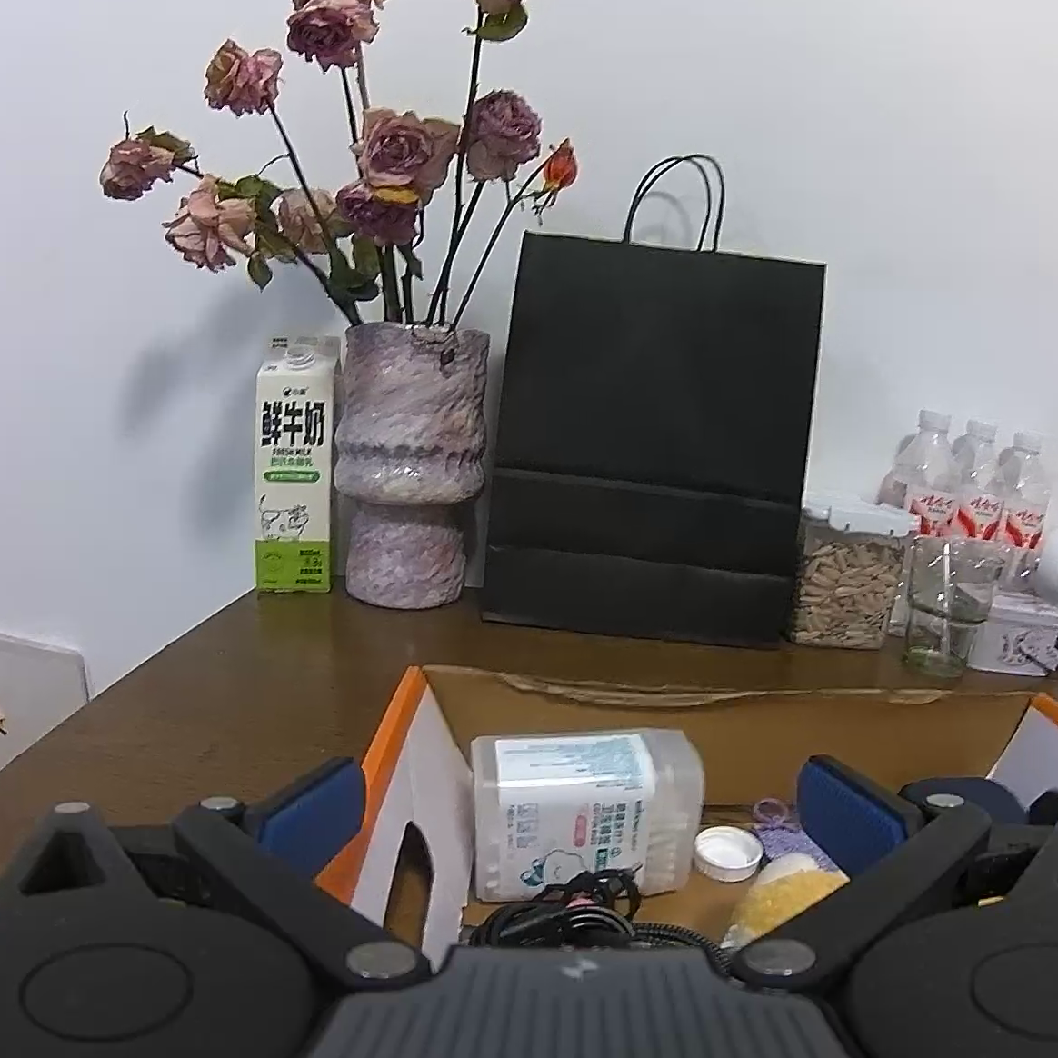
Prompt: Does moving the open cardboard box @ (725,724) to where the milk carton @ (295,468) is mean moving it farther from the camera or closer to the camera?
(a) farther (b) closer
Response: (a)

Prompt: To reach the milk carton @ (295,468), does the white cap @ (730,854) need to go left or right, judging by the image?
(a) right (b) left
Response: (b)

Prompt: Which way must the milk carton @ (295,468) move to reach the open cardboard box @ (725,724), left or right?
(a) left (b) right
Response: (b)

Prompt: So if the open cardboard box @ (725,724) were to go to where the black paper bag @ (653,459) is, what's that move in the camera's left/right, up/down and forward/back?
(a) 1.0 centimeters left, 16.9 centimeters up, 23.4 centimeters forward (b) 1.0 centimeters left, 16.9 centimeters down, 23.4 centimeters forward
Response: (a)

